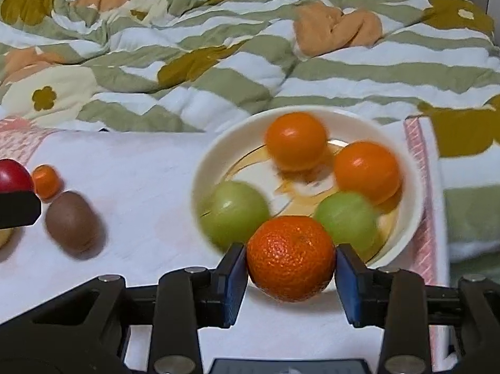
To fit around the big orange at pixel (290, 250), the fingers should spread 0.030 meters.
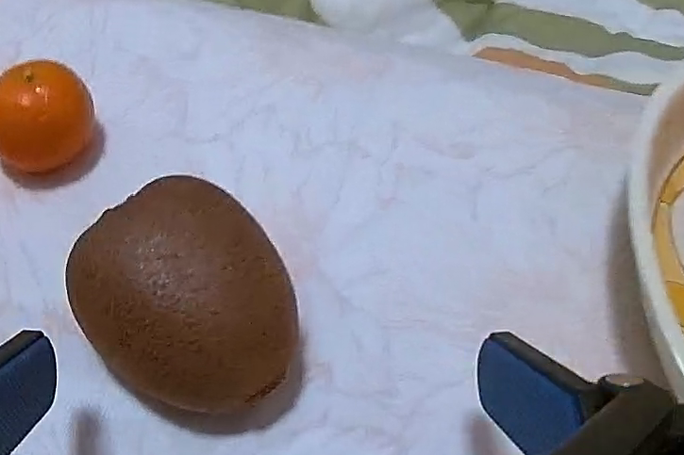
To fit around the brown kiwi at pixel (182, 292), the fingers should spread 0.052 meters.
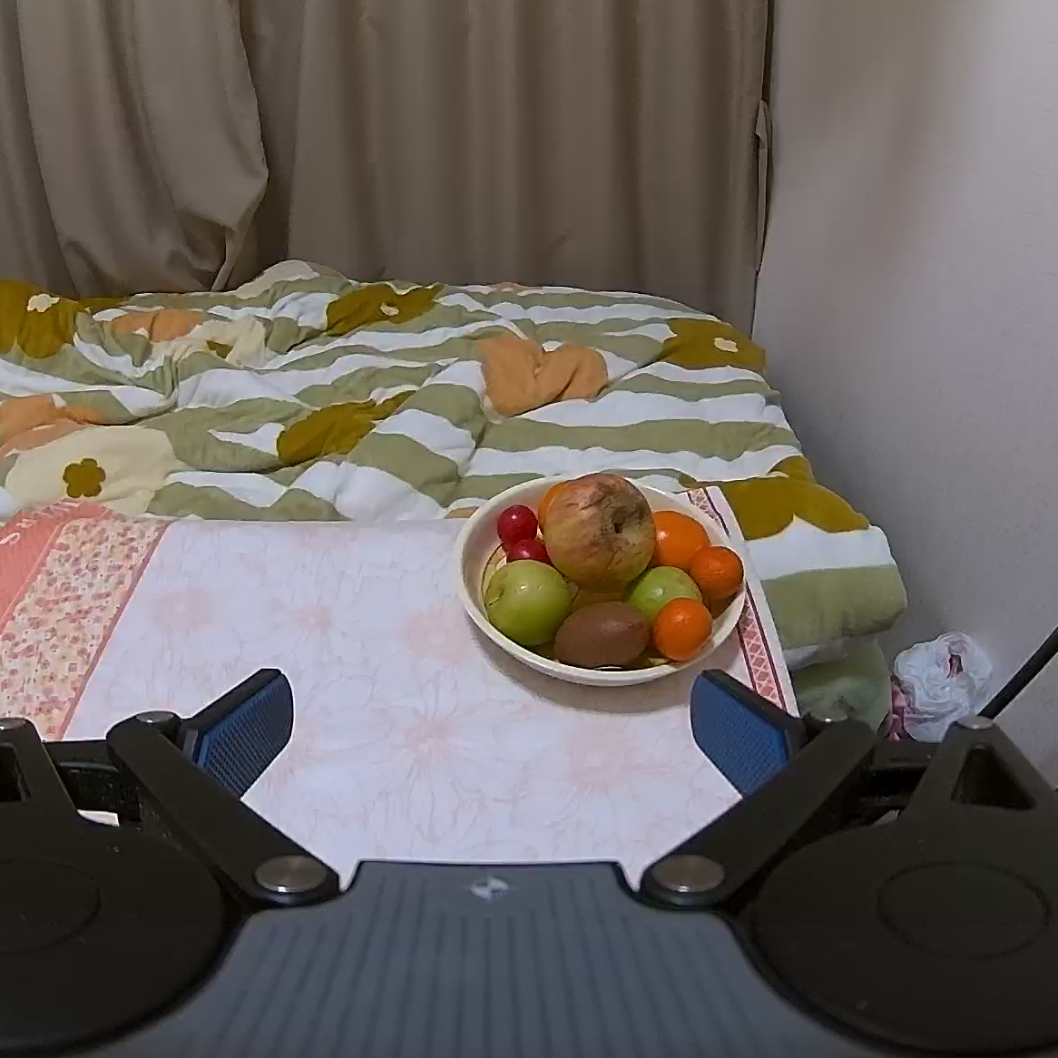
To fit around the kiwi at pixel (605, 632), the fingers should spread 0.037 meters.
